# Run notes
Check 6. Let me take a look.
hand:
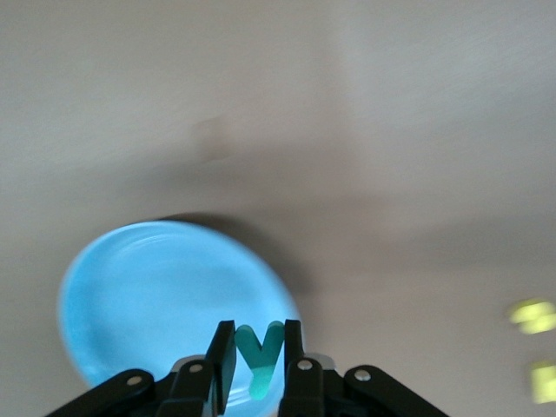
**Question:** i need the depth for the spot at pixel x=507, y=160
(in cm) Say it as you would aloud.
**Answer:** Twenty-three centimetres.

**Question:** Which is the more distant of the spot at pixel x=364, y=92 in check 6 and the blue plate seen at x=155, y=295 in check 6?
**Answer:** The blue plate seen at x=155, y=295 in check 6.

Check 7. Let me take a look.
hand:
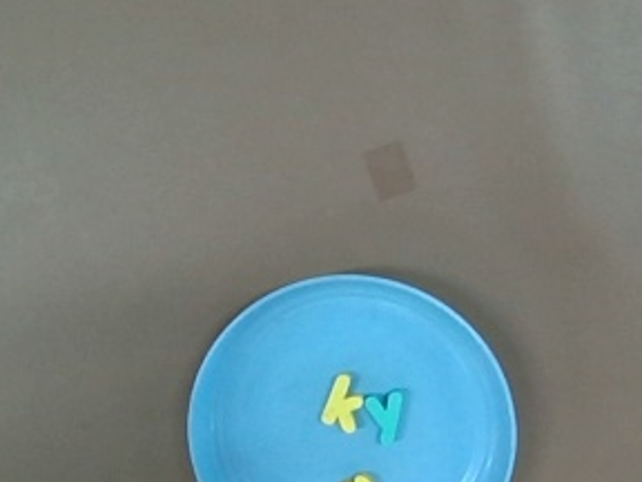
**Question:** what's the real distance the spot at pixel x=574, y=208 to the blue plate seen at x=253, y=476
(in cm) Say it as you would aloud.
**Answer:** Twenty-six centimetres.

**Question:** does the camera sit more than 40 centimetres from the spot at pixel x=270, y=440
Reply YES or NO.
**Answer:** YES.

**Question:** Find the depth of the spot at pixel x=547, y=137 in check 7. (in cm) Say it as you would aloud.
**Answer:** Fifty centimetres.

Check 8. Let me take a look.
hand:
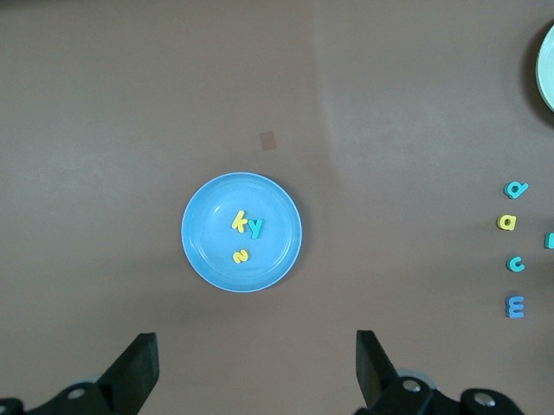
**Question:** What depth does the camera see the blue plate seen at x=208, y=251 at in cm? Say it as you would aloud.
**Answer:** Fifty-seven centimetres.

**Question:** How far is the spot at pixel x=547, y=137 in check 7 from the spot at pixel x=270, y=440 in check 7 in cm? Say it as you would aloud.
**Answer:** Twenty-five centimetres.

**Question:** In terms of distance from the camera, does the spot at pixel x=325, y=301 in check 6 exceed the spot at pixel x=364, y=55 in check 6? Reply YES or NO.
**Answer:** YES.

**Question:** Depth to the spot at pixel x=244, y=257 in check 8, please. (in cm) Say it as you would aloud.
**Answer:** Fifty-six centimetres.

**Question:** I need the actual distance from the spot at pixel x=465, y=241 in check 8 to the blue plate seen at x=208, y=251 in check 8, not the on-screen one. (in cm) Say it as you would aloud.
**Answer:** Forty-three centimetres.

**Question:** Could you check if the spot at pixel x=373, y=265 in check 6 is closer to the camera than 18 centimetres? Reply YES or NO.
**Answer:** NO.

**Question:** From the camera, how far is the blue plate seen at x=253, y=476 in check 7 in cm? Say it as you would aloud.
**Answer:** Fifty-four centimetres.

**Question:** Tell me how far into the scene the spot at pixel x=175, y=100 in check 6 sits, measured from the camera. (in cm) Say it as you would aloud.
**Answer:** Twenty-four centimetres.

